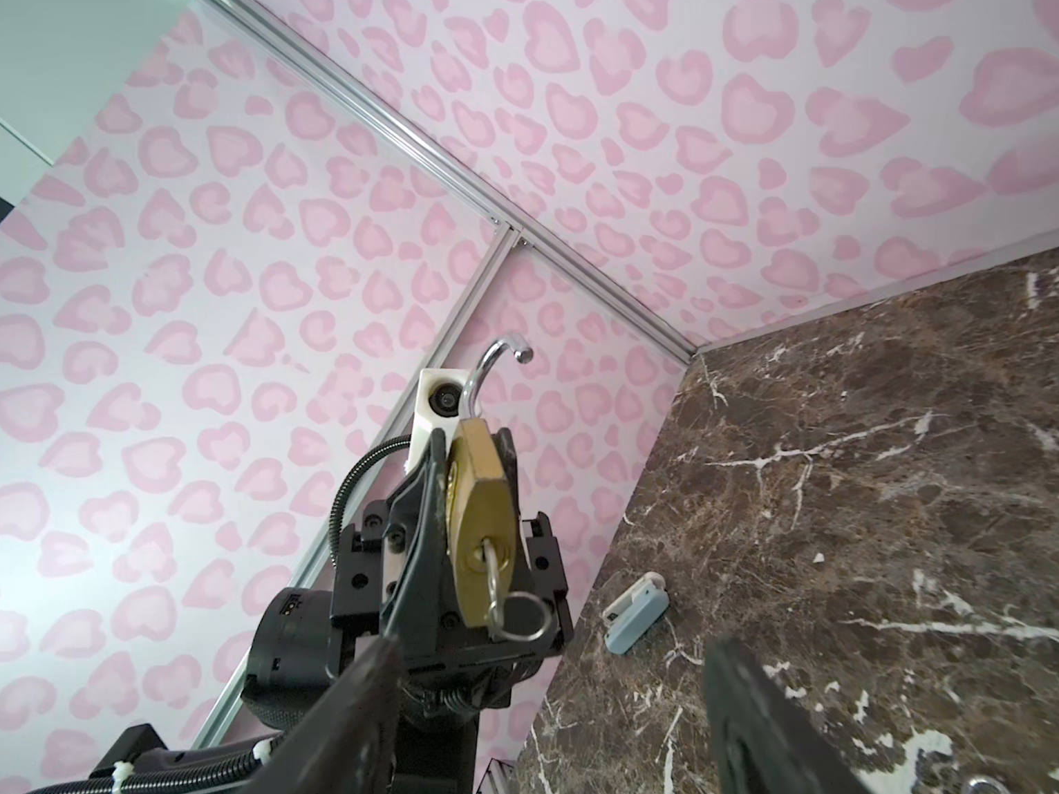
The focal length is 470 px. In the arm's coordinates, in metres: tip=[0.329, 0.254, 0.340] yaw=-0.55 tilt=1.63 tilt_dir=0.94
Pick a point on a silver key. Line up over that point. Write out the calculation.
Silver key: pixel (490, 562)
Going straight down, the gripper lands: below the image
Gap right in the image ≈ -0.017 m
Gap up in the image ≈ 0.041 m
Image right, in the arm's axes = (cos(yaw), sin(yaw)) = (cos(-0.55), sin(-0.55)) = (0.853, -0.523)
Image up, in the arm's axes = (-sin(yaw), cos(yaw)) = (0.523, 0.853)
Move = gap right · image right + gap up · image up = -0.017 · (0.853, -0.523) + 0.041 · (0.523, 0.853) = (0.007, 0.044) m
Target = tip + move = (0.329, 0.254) + (0.007, 0.044) = (0.336, 0.298) m
Distance to move = √(0.007² + 0.044²) = 0.045 m
Lined up already (within 0.02 m)? 0.045 ≥ 0.02, so no
